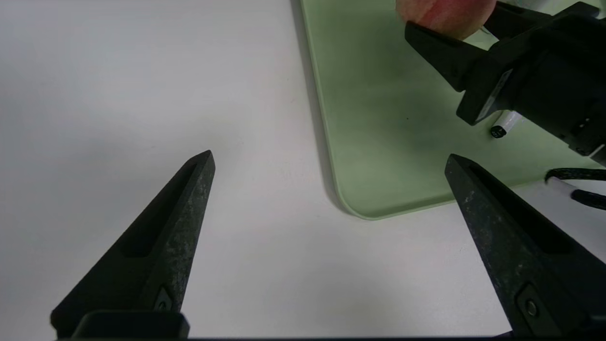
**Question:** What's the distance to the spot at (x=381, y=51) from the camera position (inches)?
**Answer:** 11.9 inches

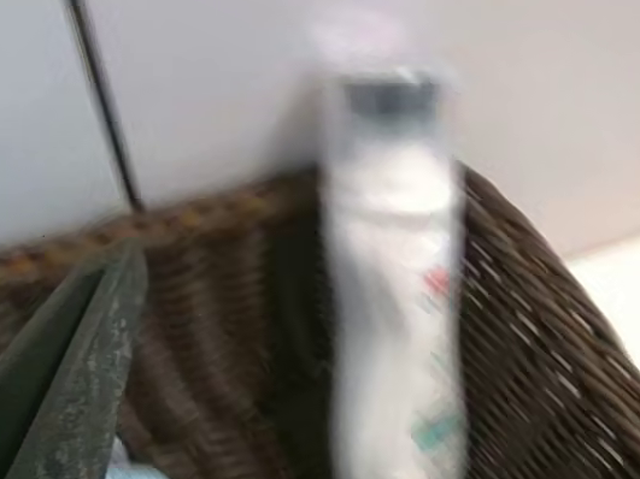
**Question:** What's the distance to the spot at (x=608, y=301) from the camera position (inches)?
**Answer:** 14.0 inches

